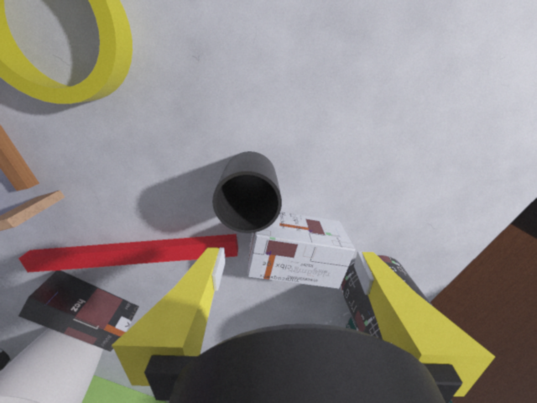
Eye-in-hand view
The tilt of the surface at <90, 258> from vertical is 90 degrees.
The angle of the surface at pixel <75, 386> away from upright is 5 degrees.
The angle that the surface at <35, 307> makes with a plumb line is 90 degrees.
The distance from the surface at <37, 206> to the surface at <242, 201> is 171 millimetres.
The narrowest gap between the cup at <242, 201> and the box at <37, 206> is 152 millimetres.
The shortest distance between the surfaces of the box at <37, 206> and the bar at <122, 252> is 52 millimetres.
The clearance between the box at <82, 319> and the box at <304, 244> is 163 millimetres.
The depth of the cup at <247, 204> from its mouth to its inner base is 53 millimetres.
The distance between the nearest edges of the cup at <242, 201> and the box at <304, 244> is 8 millimetres.
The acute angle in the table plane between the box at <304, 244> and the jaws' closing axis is 10 degrees.
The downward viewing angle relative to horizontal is 64 degrees.
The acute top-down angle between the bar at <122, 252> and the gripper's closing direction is 5 degrees.
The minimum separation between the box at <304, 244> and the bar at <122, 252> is 13 millimetres.
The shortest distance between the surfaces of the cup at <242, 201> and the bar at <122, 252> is 41 millimetres.
